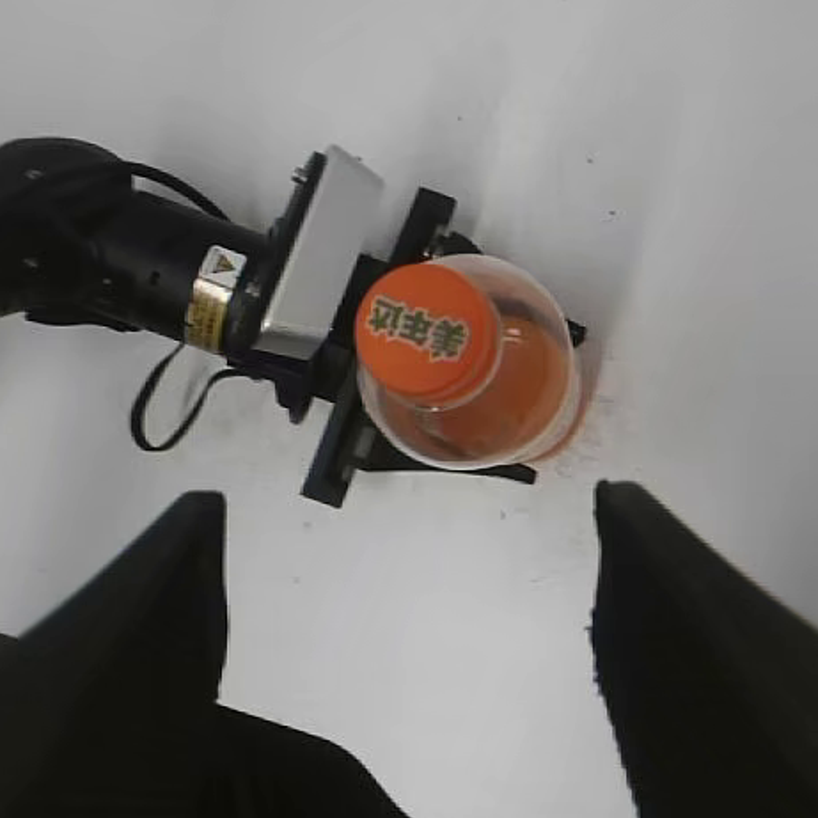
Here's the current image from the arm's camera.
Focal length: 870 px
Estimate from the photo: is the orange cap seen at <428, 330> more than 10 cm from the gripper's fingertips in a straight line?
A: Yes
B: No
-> B
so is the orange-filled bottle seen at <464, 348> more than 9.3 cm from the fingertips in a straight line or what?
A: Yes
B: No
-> B
